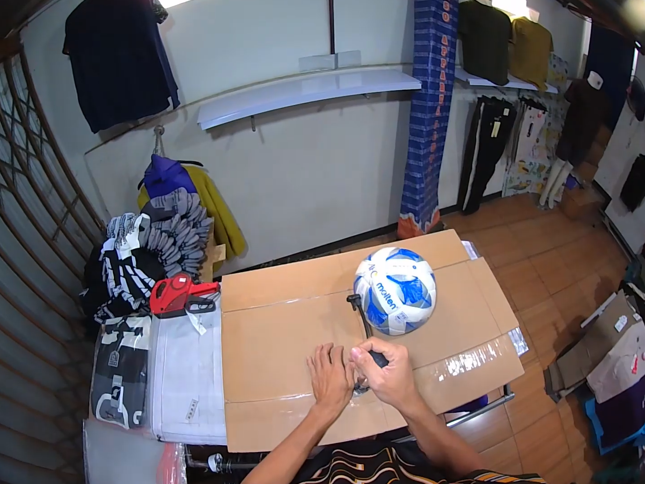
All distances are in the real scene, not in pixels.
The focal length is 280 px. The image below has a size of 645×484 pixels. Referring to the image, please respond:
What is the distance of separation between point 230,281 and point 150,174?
2.538 feet

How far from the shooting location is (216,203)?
144.4cm

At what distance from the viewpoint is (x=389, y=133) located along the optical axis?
168.5 centimetres

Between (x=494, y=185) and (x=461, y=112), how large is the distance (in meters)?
0.889

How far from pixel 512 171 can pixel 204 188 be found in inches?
103.94

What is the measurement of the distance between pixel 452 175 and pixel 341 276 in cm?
172.1

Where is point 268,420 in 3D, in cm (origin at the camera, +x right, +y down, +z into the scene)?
(-12.2, 40.2, 52.2)

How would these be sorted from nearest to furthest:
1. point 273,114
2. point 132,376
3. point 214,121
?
point 132,376 → point 214,121 → point 273,114

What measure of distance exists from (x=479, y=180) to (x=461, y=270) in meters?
1.566

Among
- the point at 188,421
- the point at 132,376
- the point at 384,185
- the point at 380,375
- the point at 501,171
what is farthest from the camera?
the point at 501,171

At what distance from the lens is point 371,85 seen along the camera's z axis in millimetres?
1481

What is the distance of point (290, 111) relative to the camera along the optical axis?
1518 millimetres

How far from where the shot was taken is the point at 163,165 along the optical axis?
110.8cm

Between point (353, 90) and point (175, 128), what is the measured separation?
3.544ft

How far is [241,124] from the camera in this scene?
145.2 cm

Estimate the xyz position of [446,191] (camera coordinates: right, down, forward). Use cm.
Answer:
(99.0, -40.0, 202.8)

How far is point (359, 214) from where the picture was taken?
1953mm

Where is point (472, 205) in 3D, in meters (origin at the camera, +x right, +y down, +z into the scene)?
(1.304, -0.313, 2.132)

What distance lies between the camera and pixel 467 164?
75.24 inches

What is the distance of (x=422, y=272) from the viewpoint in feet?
1.971

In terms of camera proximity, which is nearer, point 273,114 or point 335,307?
point 335,307

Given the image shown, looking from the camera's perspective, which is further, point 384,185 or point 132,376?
point 384,185

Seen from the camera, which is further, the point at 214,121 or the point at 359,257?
the point at 214,121
